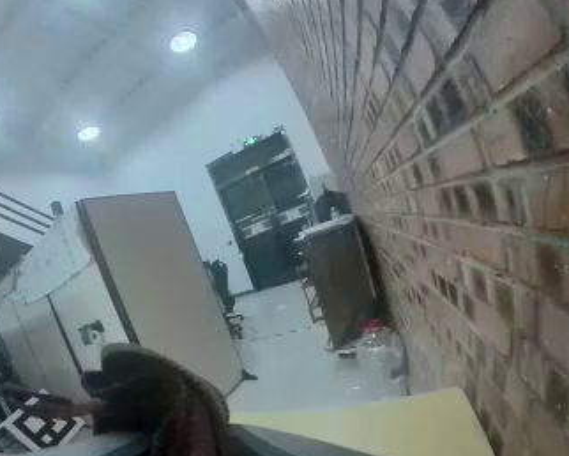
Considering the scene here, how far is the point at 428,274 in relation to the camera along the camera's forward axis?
0.69 m

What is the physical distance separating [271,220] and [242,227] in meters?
0.62

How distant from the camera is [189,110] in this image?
5.57m

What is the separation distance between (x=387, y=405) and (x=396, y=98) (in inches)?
23.59

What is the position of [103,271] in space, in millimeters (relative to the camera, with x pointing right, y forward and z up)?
(-1101, 1376, -229)

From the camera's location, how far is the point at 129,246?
62.81 inches

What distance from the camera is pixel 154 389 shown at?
0.258ft

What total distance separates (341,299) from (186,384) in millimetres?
1964

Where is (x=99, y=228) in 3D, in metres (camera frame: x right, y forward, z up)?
(-1.143, 1.433, 0.043)

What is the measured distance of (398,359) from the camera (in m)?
1.41

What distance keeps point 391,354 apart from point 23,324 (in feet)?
10.78

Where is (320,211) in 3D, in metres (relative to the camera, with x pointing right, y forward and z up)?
(0.432, 3.349, 0.202)

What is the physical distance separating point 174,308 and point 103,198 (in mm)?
931

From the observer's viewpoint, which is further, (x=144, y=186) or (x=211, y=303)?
(x=144, y=186)

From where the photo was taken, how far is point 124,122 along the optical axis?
18.145ft

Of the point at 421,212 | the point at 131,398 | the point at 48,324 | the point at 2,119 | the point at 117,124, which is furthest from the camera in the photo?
the point at 117,124

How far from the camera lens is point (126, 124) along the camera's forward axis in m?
5.54

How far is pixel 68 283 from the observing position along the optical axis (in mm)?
1469

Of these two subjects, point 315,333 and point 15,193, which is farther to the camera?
point 15,193

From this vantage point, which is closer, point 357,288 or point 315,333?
point 357,288

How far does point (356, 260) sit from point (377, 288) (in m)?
0.28

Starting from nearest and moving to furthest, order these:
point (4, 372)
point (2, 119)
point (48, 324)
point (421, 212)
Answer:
1. point (421, 212)
2. point (48, 324)
3. point (4, 372)
4. point (2, 119)

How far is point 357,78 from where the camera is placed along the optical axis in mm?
682
